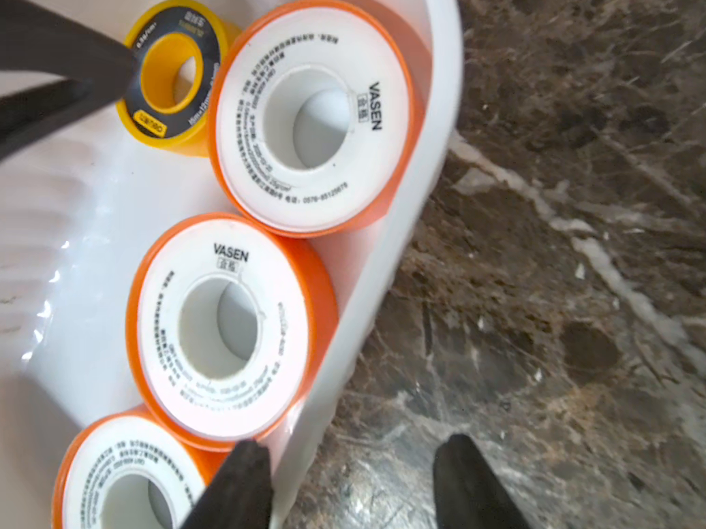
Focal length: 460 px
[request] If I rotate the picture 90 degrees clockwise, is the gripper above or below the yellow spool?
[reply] Below
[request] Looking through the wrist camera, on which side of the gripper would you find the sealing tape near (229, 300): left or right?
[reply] Left
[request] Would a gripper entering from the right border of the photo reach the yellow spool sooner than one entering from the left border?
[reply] No
